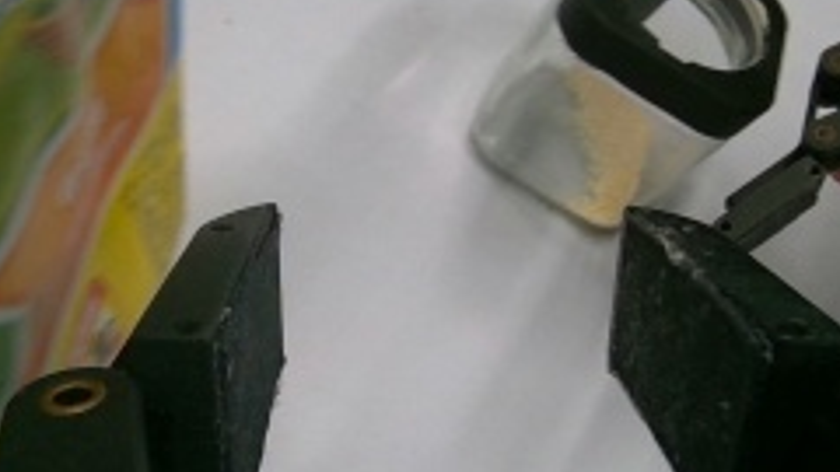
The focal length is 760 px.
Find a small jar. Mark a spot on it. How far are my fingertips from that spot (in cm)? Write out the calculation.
Where the fingertips would meet: pixel (442, 269), depth: about 11.2 cm
Small jar: pixel (635, 82), depth: about 23.4 cm
Ahead = object depth - fingertip depth = 23.4 - 11.2 = 12.2 cm
Right of the fingertips: about 7.0 cm
Down from the fingertips: about -5.6 cm
Distance = sqrt(ahead^2 + right^2 + down^2) = sqrt(12.2^2 + 7.0^2 + (-5.6)^2) = 15.1 cm
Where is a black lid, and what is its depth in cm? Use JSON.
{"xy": [715, 99], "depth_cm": 22.8}
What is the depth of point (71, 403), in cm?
7.1
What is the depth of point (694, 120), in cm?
23.5
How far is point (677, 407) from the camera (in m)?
0.09
